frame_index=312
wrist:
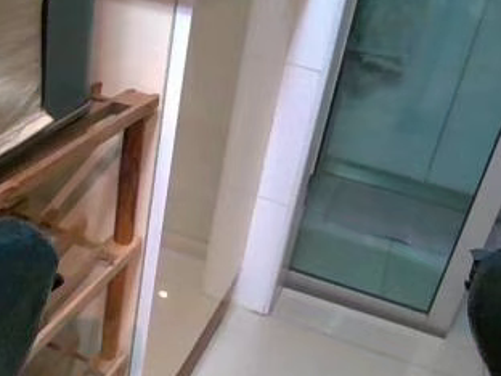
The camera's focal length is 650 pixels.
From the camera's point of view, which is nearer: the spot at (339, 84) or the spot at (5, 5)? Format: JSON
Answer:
{"estimate": "spot at (5, 5)"}
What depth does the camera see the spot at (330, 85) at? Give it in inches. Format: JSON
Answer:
{"estimate_in": 46.0}
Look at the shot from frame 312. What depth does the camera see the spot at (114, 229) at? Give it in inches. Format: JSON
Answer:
{"estimate_in": 29.5}
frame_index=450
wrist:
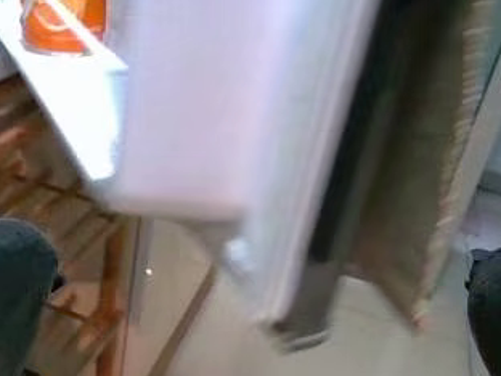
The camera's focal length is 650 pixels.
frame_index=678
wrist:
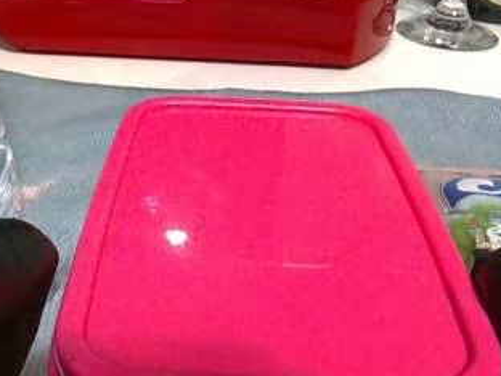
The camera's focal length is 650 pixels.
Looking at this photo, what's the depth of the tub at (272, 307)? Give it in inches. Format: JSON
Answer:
{"estimate_in": 3.4}
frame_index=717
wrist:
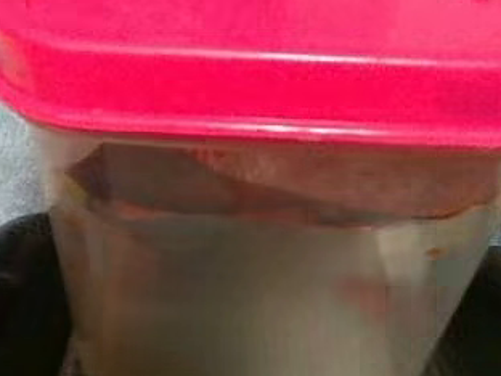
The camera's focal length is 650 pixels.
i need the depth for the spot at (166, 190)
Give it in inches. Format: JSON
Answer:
{"estimate_in": 2.6}
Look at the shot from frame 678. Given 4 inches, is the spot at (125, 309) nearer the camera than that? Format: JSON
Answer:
{"estimate": true}
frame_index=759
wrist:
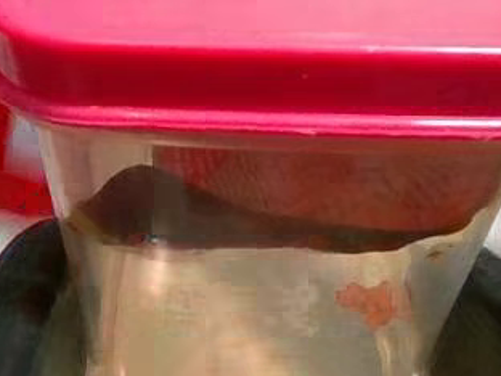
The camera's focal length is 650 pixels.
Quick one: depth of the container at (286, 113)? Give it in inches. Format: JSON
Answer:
{"estimate_in": 2.3}
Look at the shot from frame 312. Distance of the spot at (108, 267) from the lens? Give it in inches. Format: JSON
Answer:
{"estimate_in": 29.2}
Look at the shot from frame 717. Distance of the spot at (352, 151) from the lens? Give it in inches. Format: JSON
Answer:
{"estimate_in": 2.4}
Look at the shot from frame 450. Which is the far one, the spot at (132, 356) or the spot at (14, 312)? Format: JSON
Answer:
{"estimate": "spot at (132, 356)"}
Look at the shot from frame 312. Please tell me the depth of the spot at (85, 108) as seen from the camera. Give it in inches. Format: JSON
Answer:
{"estimate_in": 22.7}
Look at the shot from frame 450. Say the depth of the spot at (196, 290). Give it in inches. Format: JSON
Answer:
{"estimate_in": 44.6}
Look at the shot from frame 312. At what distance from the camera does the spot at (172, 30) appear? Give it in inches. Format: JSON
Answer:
{"estimate_in": 26.2}
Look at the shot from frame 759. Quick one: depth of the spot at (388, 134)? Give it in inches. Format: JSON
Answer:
{"estimate_in": 2.3}
